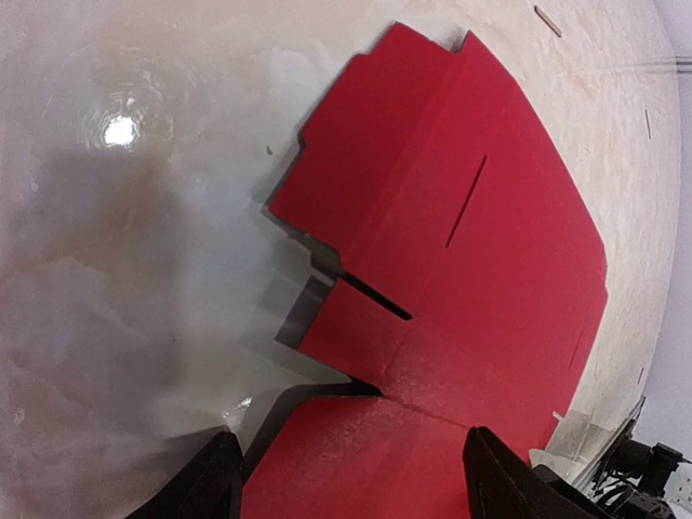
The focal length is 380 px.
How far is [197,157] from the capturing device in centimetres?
8.0

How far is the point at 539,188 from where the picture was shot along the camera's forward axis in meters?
0.151

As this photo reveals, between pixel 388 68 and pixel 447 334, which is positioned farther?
pixel 447 334

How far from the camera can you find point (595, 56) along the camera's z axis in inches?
7.94

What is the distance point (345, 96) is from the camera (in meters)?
0.097

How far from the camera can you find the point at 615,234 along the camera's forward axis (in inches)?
10.06

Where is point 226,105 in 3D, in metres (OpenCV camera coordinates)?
(-0.028, -0.036, 0.082)

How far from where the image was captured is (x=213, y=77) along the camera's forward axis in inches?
3.09

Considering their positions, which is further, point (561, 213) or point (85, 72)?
point (561, 213)

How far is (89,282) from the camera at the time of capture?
2.77 inches

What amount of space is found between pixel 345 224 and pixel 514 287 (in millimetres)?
88

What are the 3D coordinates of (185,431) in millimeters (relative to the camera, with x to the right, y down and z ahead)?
(-43, 45, 88)

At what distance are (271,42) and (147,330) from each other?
7.6 centimetres

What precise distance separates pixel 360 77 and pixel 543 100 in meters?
0.116

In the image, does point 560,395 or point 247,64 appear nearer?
point 247,64

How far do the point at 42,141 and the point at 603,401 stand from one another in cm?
48.8

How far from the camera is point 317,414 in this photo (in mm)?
104

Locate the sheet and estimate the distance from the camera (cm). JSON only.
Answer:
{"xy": [465, 249], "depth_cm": 12.4}
